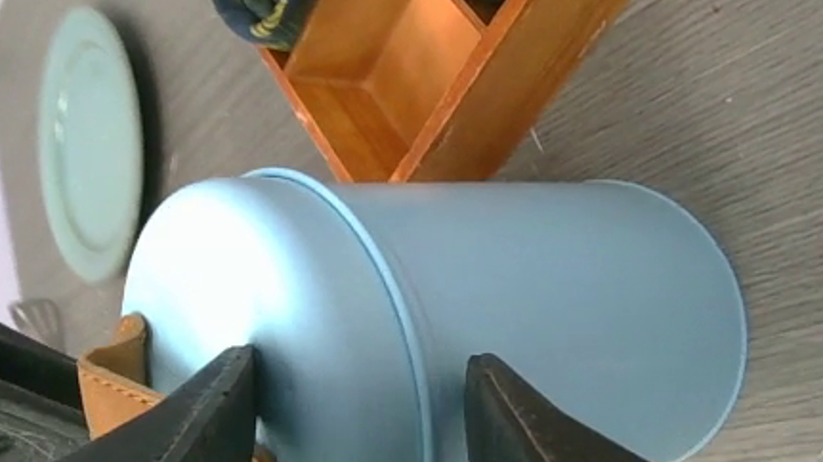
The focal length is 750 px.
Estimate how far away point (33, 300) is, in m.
0.812
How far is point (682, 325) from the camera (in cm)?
20.9
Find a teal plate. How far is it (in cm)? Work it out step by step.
Location: (88, 96)
Endpoints: (90, 8), (90, 281)
Size in the image = 281 - 8 = 273 px
Real size: about 21.5 cm
Distance = focal length * real size / size in the image = 750 * 21.5 / 273 = 59.1 cm
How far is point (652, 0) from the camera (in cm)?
24.7
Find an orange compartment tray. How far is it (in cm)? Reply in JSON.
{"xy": [411, 83], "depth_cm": 33.3}
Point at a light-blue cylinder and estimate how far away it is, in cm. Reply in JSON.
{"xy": [365, 289], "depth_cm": 14.9}
